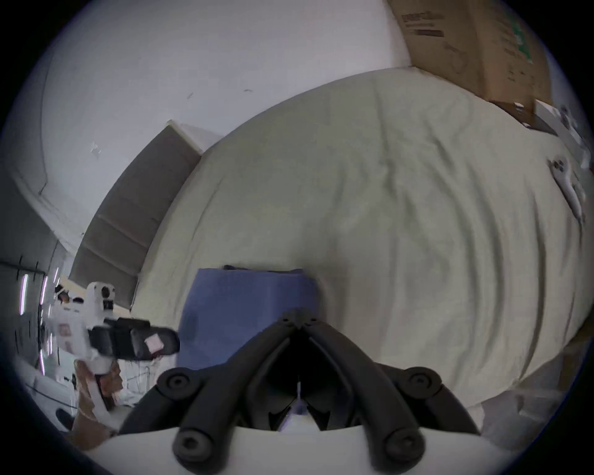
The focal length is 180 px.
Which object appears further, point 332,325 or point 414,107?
point 414,107

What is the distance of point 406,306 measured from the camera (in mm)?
145

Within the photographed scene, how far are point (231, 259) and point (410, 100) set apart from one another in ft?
1.905

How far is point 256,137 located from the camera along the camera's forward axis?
599 millimetres

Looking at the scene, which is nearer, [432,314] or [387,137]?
[432,314]

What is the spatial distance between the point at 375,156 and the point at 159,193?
1040 millimetres

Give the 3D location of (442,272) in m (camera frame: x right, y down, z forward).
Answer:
(0.152, 0.036, 0.140)

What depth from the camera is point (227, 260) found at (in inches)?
12.12

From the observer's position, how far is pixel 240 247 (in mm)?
307

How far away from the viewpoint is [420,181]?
0.656 feet

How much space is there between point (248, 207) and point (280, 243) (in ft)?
0.463

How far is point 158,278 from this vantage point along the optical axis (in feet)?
1.466

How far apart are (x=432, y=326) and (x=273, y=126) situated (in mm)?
717

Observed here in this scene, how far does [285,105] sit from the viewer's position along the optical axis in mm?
706

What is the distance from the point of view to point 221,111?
84.6 centimetres

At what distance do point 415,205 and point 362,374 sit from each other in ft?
0.693

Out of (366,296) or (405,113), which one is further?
(405,113)

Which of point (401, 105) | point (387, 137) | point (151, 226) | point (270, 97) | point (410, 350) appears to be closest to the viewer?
point (410, 350)

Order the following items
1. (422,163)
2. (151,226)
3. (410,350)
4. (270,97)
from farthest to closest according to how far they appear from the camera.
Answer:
(270,97) > (151,226) > (422,163) > (410,350)

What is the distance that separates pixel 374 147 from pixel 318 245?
0.691 feet

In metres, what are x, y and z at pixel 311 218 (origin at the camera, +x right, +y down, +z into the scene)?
(0.021, -0.029, 0.260)

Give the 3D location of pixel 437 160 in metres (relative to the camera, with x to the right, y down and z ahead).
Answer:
(0.219, -0.121, 0.199)

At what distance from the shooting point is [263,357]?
0.060 m
